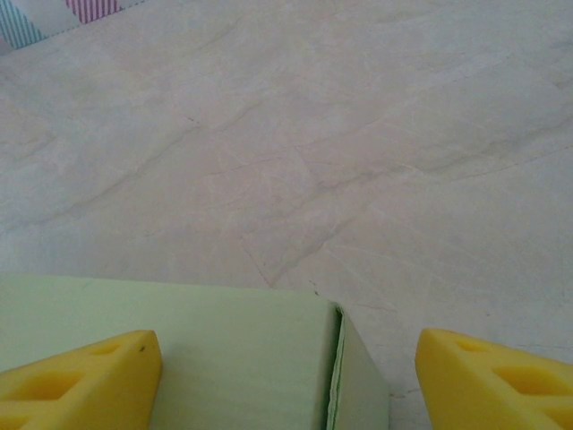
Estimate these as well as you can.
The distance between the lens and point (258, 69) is 12 in.
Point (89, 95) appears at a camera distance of 16 in.
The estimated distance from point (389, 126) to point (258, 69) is 6 in.
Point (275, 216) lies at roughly 9 in from the camera.
